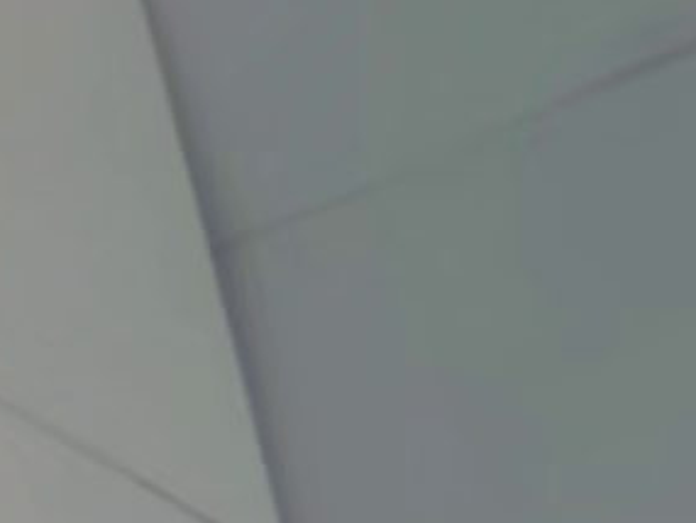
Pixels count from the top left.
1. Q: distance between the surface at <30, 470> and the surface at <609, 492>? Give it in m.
Measured point to point, the surface at <30, 470> and the surface at <609, 492> are 0.324m apart.
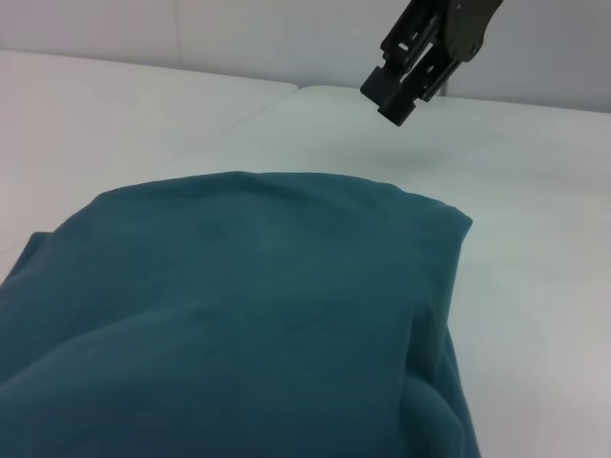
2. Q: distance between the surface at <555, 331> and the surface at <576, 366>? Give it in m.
Measured point to point, the surface at <555, 331> and the surface at <576, 366> are 0.027m apart.
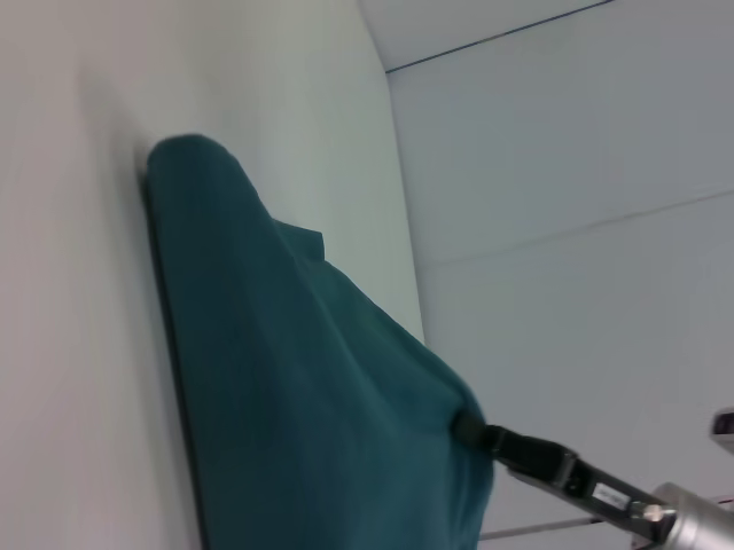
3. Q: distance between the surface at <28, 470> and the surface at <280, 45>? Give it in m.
Measured point to point, the surface at <28, 470> and the surface at <280, 45> are 0.448m apart.
